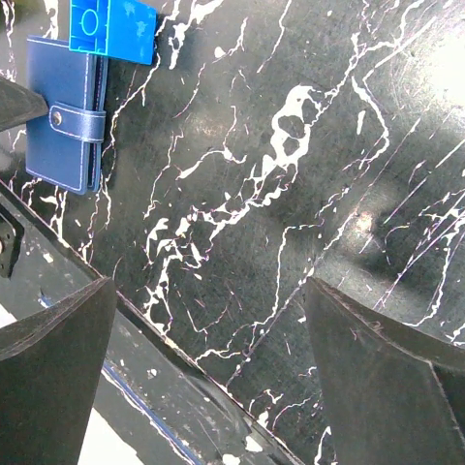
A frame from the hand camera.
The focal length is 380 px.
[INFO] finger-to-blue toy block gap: 154 millimetres
